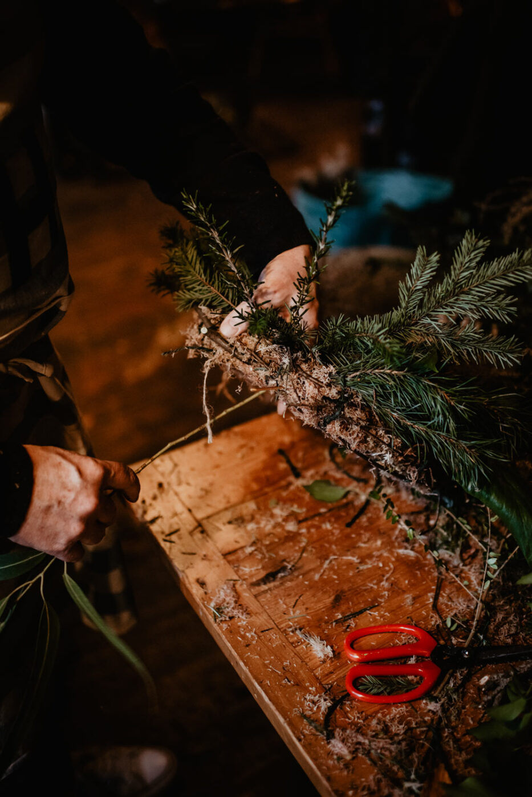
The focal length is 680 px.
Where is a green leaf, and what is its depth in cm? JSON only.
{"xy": [109, 634], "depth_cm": 63.7}
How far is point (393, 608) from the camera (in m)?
0.677
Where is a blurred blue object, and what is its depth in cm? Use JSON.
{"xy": [373, 206], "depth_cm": 136.9}
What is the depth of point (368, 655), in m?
0.624
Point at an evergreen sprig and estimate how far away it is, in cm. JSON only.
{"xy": [318, 252], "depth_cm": 59.8}
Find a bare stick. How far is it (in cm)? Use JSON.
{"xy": [482, 585], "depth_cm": 68.7}
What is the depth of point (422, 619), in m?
0.663
